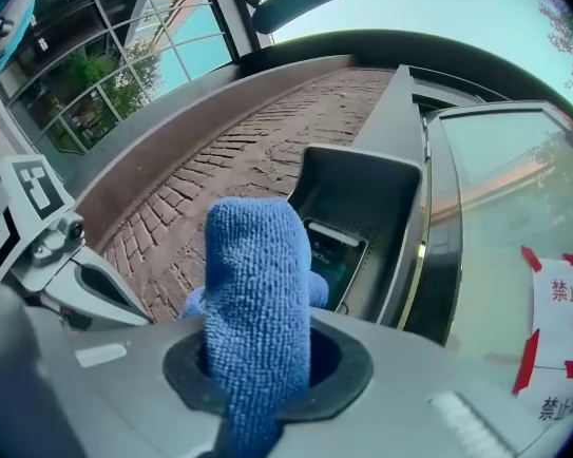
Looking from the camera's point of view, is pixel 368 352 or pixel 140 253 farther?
pixel 140 253

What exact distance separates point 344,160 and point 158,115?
4.335 meters

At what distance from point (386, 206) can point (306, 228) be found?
0.289 feet

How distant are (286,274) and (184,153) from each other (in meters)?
0.981

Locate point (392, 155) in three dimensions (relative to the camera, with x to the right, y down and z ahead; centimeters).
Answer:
(20.0, -13.6, 25.8)

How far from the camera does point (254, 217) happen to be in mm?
67

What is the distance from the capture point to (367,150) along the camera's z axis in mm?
281

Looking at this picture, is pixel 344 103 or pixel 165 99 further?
pixel 165 99

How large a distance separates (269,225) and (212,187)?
543 mm

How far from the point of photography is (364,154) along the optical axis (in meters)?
0.148

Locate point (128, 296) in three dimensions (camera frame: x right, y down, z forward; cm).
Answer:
(-16.4, 7.2, 11.4)

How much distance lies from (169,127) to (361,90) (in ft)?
4.392

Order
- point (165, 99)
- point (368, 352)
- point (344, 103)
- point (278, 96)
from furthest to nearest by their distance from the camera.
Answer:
1. point (165, 99)
2. point (278, 96)
3. point (344, 103)
4. point (368, 352)

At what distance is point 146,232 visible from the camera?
0.473 metres

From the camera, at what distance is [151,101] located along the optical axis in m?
2.239

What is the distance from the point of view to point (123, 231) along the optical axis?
0.526 m

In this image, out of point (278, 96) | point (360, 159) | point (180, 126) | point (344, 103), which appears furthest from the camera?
point (278, 96)

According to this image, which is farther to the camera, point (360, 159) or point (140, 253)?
point (140, 253)

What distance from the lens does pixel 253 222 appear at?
66 mm

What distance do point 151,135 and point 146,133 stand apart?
0.391ft

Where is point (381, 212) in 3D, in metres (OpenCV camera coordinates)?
(0.100, -0.017, 0.156)

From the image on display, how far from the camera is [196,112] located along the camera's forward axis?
0.691 m

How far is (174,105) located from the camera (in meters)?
2.547
